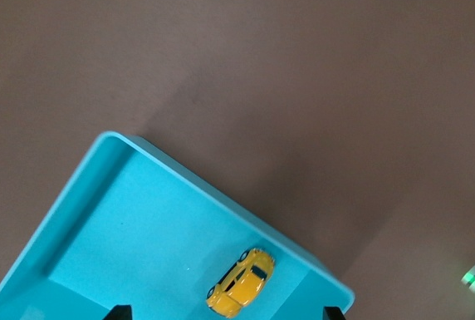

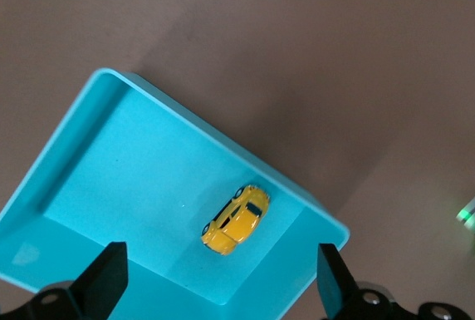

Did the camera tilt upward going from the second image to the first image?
yes

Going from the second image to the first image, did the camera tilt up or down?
up

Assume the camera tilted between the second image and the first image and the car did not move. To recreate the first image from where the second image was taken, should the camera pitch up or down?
up

